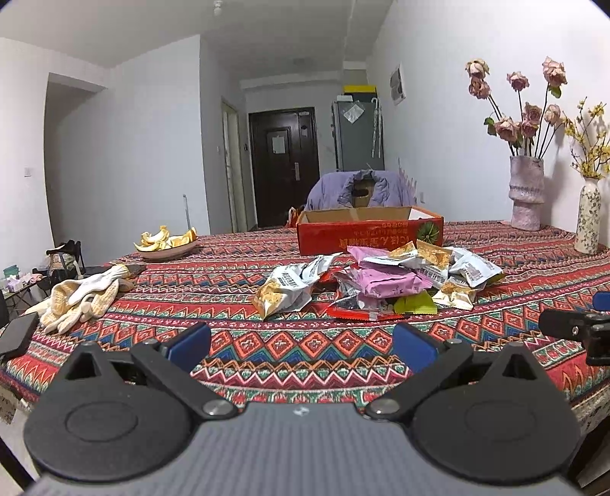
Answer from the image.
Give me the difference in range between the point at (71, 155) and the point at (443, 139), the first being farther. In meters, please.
1.2 metres

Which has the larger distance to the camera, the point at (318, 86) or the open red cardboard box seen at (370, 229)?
the point at (318, 86)

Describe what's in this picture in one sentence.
A two-jaw gripper faces a table with a red patterned cloth, holding a pile of shiny packets, an open red box, a dish with yellow items, a crumpled cloth and two vases of flowers in a white-walled room.

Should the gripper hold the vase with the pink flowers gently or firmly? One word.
Gently

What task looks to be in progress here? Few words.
Sorting or packing snack packets

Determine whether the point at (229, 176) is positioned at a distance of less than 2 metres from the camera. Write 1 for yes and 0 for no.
0

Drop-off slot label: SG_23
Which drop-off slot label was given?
The drop-off slot label is SG_23.

